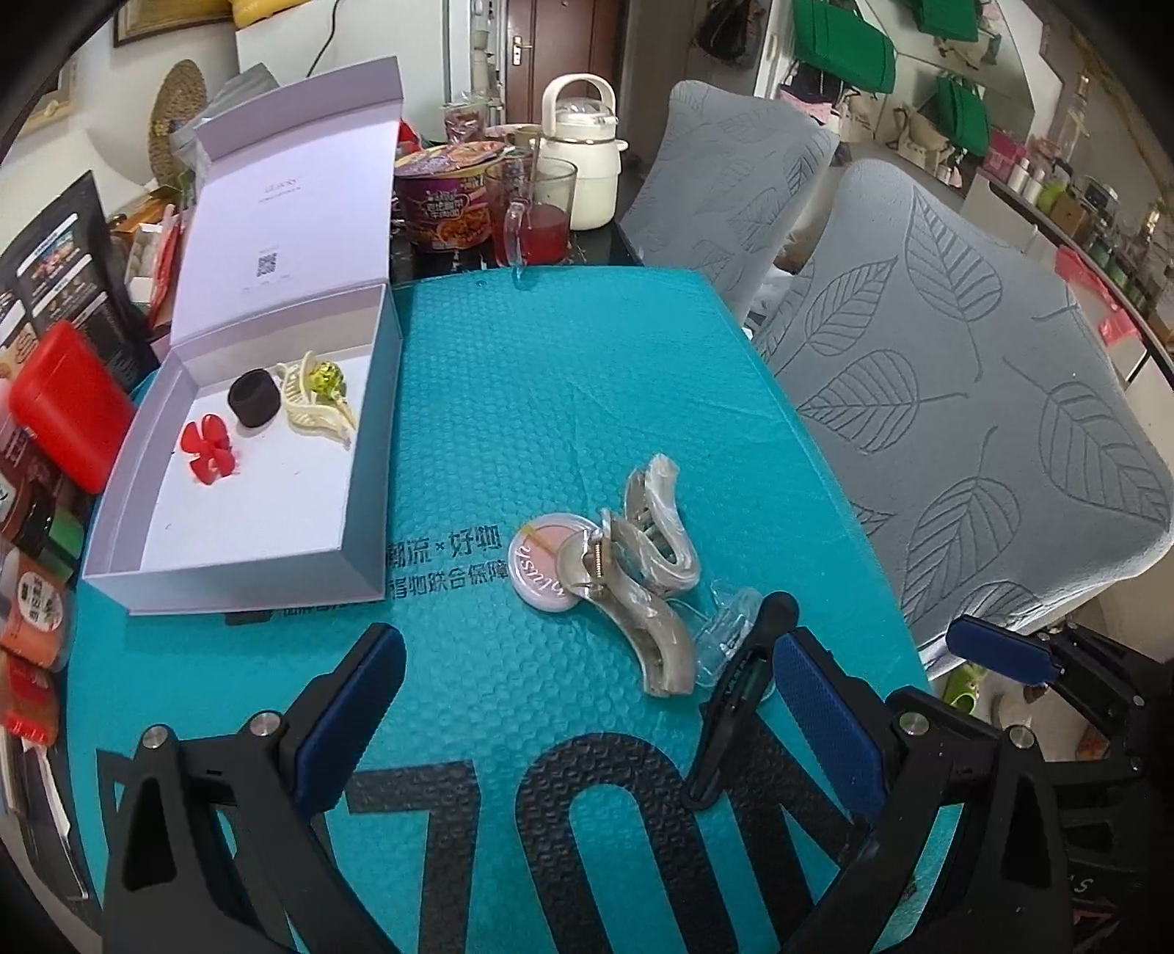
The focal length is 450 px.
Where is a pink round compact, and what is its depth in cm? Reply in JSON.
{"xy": [542, 561], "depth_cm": 23.1}
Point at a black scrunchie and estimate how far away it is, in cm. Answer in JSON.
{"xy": [254, 396], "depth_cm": 26.3}
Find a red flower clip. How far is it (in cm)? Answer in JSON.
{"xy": [205, 447], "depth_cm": 23.7}
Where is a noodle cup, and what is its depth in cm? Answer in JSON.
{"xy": [447, 198], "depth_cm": 37.6}
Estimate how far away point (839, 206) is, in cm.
32.5
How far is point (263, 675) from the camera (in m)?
0.19
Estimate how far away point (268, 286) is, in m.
0.27
